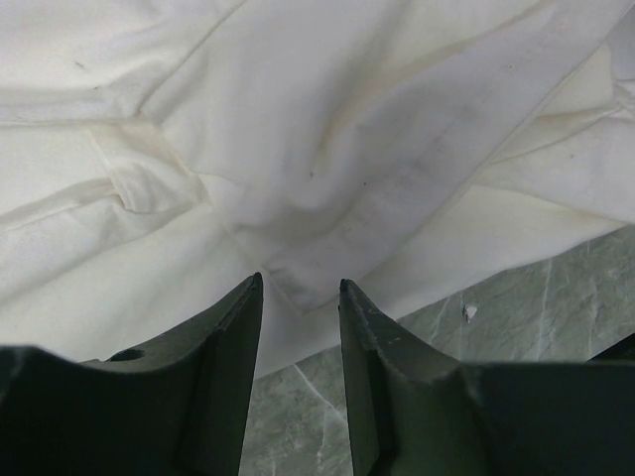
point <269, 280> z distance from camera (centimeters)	17.1
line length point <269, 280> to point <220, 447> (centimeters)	8.7
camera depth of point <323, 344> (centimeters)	18.4
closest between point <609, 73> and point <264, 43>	point <264, 43>
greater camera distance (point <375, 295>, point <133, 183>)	point <375, 295>
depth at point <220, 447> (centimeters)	8.9
